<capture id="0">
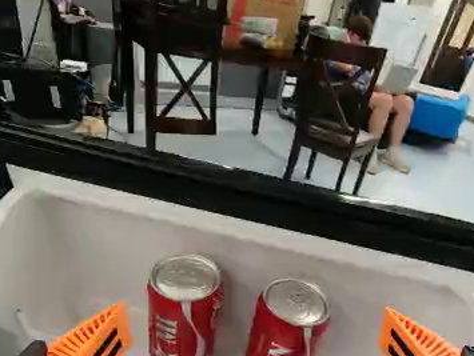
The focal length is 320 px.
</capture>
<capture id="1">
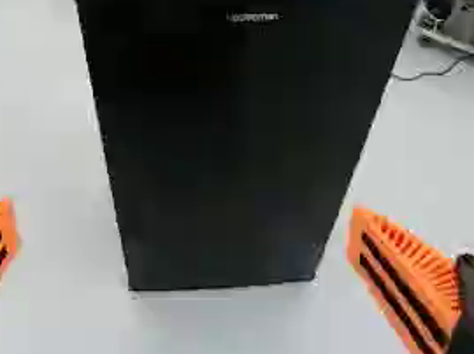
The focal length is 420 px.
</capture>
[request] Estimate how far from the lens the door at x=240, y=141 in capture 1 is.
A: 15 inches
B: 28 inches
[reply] B
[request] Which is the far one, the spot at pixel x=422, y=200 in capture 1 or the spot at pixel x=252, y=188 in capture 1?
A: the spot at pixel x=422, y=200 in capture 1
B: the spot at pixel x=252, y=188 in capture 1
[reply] A
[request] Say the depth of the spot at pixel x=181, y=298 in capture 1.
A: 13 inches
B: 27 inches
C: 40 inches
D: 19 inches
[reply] C
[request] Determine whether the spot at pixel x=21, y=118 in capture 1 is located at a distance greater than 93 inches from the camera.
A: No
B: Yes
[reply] A
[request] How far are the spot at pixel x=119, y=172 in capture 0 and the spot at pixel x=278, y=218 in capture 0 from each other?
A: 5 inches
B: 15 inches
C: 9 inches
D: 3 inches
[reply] A
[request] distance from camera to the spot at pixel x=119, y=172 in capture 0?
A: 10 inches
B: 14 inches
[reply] A
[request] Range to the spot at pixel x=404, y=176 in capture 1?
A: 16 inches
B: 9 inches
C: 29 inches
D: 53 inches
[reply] D
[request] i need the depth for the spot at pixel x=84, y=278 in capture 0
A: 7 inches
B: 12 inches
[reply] B
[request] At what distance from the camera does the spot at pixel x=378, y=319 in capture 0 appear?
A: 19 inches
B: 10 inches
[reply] B
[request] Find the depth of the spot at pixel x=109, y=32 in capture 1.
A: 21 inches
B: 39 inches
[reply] A
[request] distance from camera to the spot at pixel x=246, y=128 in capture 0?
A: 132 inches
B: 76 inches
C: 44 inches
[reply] A
